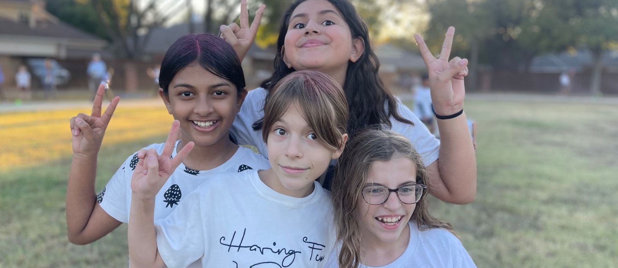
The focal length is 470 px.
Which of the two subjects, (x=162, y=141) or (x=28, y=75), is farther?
(x=28, y=75)

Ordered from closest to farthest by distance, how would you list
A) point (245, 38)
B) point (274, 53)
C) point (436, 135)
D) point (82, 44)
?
point (245, 38), point (436, 135), point (82, 44), point (274, 53)

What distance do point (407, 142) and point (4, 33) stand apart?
94.9 feet

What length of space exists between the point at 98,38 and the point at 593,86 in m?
33.1

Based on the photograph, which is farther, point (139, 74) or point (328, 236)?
point (139, 74)

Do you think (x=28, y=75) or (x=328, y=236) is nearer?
(x=328, y=236)

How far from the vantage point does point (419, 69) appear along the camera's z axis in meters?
46.3

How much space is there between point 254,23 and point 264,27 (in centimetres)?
2261

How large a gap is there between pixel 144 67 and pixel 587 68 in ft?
104

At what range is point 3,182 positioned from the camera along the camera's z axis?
5.42 m

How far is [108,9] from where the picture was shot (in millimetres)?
37611

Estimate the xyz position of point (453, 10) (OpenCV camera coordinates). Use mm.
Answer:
(9881, -8438, 31906)

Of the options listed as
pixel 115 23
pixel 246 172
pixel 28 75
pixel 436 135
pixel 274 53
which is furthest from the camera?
pixel 274 53

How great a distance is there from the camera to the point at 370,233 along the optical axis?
1835mm

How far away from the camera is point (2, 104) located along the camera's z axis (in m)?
15.1

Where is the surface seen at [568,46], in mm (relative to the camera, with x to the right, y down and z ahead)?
(17286, -5821, 31201)

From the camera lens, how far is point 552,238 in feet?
13.7

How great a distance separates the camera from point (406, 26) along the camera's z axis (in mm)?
29039

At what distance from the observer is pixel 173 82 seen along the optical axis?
1.78 metres

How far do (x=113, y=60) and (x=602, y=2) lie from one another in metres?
29.5

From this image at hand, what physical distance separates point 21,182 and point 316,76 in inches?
204

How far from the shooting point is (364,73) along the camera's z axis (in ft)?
7.15

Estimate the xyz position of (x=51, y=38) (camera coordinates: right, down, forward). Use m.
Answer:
(-14.66, -5.43, 26.40)
